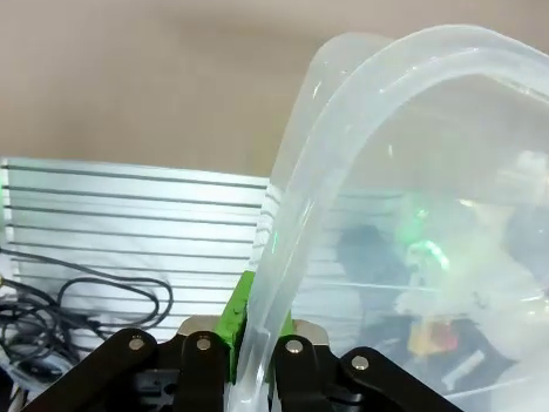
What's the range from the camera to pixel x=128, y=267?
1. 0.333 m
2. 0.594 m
2.
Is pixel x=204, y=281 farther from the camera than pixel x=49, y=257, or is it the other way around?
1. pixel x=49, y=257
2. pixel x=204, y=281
2.
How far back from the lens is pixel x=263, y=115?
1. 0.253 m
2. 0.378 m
2.
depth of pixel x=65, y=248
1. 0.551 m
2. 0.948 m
1.
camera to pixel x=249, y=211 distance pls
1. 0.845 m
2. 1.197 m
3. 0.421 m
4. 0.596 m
4.
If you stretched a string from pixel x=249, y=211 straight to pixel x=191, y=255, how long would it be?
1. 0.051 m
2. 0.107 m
2.
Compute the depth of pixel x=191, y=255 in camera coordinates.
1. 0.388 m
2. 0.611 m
2.
